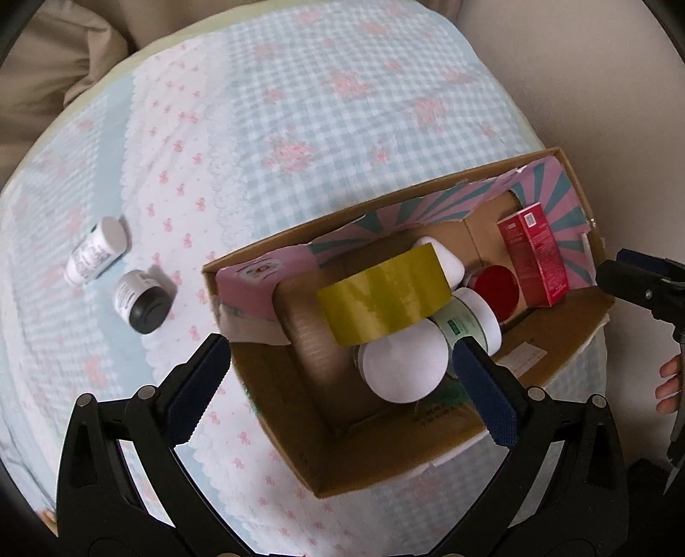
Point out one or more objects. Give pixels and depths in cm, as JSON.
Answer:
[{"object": "white-lidded jar", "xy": [405, 371], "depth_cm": 17.3}, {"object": "red carton", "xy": [537, 253], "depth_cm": 20.9}, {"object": "cardboard box", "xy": [377, 454], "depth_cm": 15.6}, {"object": "red-lidded jar", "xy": [492, 285], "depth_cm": 20.2}, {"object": "yellow tape roll", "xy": [381, 296], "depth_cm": 14.7}]

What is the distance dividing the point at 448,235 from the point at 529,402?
206 millimetres

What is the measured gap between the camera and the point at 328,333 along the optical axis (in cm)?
22.6

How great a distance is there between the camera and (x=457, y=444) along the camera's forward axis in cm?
13.4

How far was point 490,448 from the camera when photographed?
0.213 m

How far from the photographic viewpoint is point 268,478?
20.4cm

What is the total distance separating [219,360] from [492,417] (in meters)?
0.104

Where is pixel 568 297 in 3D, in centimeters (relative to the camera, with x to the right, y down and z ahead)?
(24.7, 3.6, 20.9)

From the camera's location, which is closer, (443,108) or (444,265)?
(444,265)

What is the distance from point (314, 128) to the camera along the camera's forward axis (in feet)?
0.843

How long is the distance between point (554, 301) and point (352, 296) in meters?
0.218

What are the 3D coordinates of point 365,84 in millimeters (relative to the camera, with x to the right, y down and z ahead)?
(27, -222, 269)

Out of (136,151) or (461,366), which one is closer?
(461,366)

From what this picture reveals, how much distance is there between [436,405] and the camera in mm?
184

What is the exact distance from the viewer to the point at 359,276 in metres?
0.148

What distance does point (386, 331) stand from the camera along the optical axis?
0.487 feet

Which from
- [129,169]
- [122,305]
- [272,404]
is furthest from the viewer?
[129,169]
